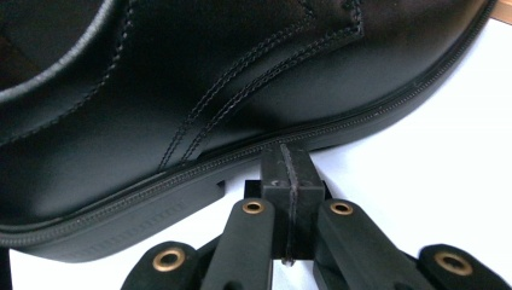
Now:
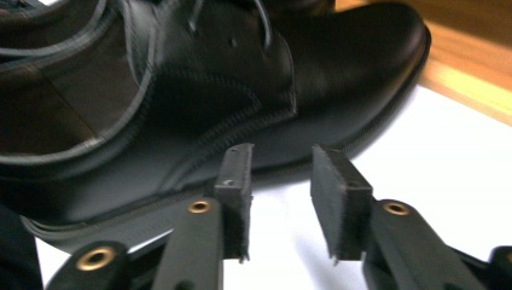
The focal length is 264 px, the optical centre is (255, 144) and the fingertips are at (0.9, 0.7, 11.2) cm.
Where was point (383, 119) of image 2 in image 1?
[459, 51]
